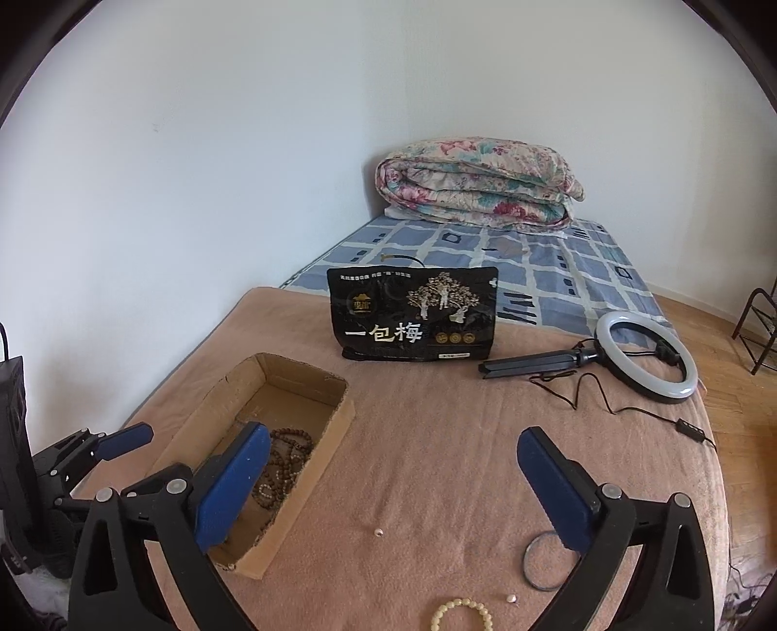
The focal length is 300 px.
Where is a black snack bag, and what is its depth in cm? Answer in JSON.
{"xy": [389, 314], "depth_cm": 42.4}
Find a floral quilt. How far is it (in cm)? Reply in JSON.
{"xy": [508, 185], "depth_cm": 86.4}
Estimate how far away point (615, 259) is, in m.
0.81
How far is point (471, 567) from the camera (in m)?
0.22
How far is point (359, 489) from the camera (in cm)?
30.1
